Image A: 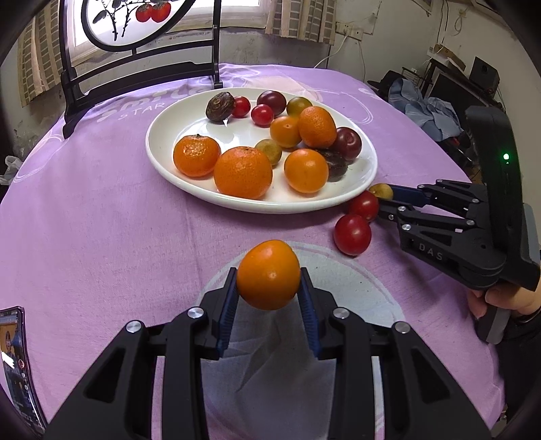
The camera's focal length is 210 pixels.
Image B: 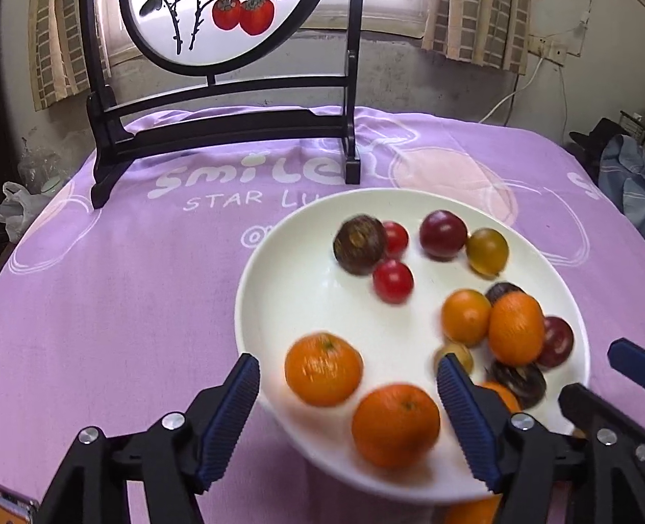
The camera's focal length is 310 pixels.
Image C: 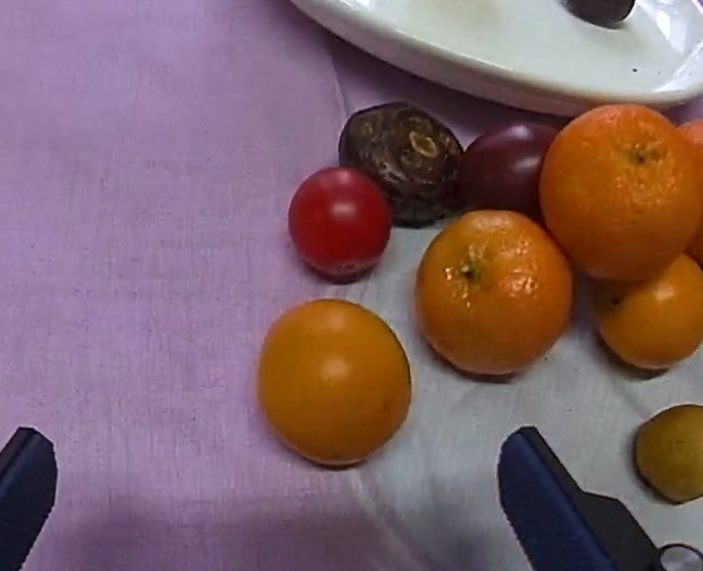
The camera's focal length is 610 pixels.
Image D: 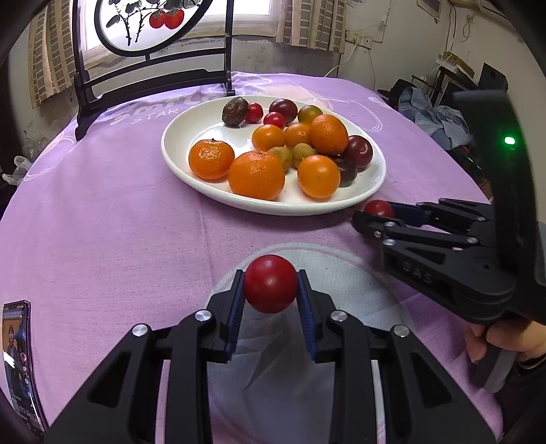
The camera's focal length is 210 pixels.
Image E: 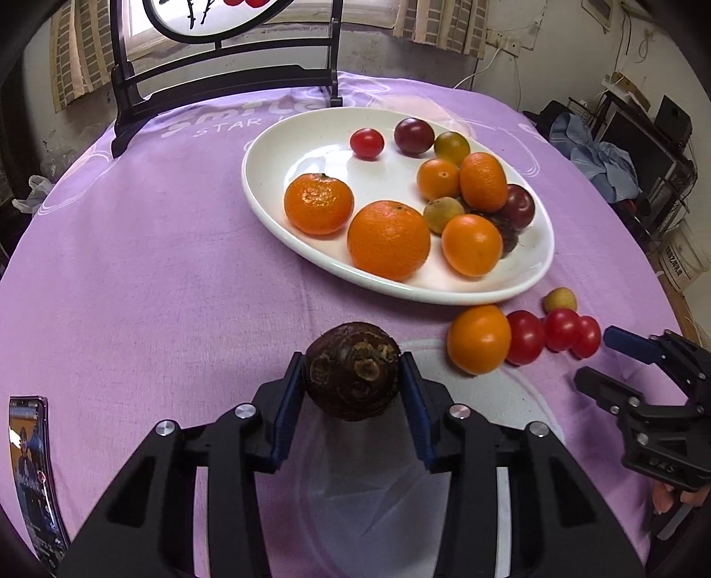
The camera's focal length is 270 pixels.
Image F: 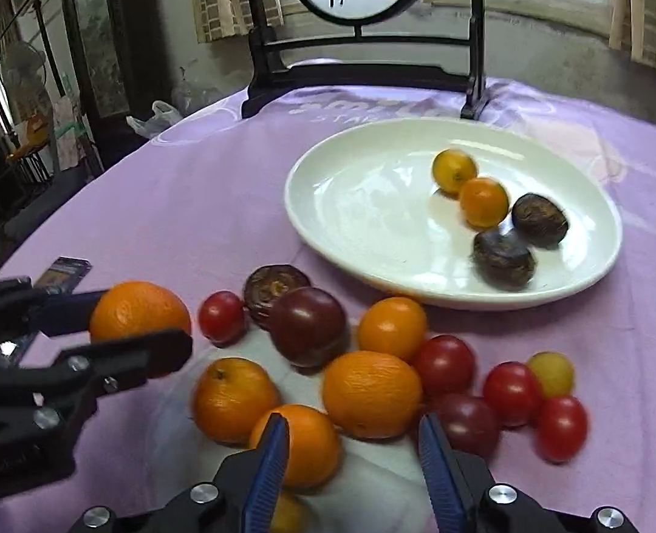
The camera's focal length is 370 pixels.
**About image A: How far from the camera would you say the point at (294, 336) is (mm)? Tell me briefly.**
Looks like 118 mm.

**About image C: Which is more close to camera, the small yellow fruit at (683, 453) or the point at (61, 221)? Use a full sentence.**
It looks like the small yellow fruit at (683, 453) is nearer.

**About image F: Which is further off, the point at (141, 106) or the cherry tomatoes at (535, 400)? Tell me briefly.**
The point at (141, 106) lies farther out.

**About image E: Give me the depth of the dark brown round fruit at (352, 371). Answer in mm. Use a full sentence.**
The camera is 101 mm from the dark brown round fruit at (352, 371).

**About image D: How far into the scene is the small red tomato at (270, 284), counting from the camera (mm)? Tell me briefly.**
I'd say 101 mm.

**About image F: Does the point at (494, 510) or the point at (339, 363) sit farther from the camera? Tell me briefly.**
The point at (339, 363).

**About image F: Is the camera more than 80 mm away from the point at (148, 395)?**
Yes

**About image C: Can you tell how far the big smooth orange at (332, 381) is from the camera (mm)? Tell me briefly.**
Around 129 mm.

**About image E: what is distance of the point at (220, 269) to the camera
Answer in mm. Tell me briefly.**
That's 159 mm.

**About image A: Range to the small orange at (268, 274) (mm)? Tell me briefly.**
Depth: 98 mm.

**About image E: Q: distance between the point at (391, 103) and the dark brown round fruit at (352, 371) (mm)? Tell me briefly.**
That's roughly 392 mm.

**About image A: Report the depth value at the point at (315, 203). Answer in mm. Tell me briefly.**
Its depth is about 138 mm.

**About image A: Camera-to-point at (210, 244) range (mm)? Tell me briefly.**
150 mm or so.

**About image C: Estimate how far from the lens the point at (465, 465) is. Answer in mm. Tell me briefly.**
The point at (465, 465) sits about 154 mm away.

